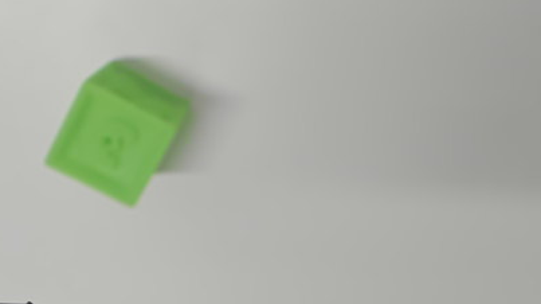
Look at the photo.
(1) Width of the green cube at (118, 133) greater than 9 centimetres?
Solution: no
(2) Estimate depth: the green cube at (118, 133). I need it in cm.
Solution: 37.4
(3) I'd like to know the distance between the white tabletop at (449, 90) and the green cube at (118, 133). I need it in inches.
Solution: 7.8
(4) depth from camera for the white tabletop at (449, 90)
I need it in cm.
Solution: 42.3
